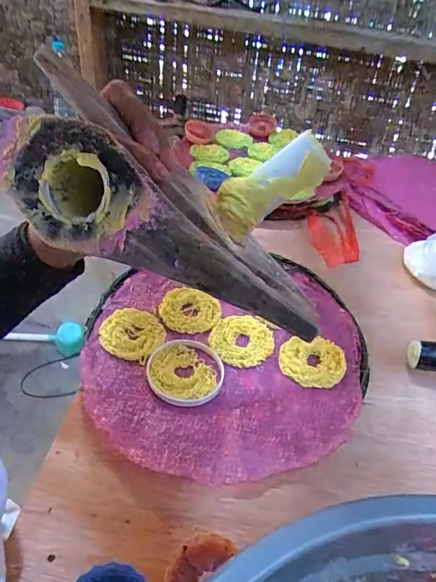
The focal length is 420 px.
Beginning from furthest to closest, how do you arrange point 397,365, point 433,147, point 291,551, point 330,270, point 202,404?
point 433,147 > point 330,270 > point 397,365 > point 202,404 > point 291,551

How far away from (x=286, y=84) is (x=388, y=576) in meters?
1.241

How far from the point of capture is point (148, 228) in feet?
0.777

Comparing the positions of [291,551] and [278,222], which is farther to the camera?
[278,222]

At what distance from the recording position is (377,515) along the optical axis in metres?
0.242

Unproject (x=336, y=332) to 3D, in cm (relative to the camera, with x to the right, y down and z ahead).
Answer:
(15.9, 5.6, 56.2)

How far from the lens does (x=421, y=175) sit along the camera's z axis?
1.153 meters

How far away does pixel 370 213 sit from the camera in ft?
2.641

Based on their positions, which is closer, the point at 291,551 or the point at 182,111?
the point at 291,551

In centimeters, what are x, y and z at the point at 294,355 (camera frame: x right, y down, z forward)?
(9.5, 8.0, 52.2)

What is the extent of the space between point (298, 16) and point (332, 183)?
2.585 feet

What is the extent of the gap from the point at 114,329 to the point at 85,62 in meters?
1.008

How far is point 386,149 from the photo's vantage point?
1.171 m

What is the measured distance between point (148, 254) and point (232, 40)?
4.041 feet

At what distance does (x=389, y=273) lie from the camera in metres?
0.674

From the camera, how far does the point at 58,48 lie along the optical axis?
3.974 ft

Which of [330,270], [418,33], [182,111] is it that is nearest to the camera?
[330,270]

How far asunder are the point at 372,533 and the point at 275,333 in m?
0.315

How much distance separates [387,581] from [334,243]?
51.9 cm

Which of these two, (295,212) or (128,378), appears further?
(295,212)

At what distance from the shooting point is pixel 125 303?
0.565m

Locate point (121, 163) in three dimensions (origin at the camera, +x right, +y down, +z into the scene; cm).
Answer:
(-5.4, -7.1, 23.6)

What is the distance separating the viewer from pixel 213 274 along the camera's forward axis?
23.5cm
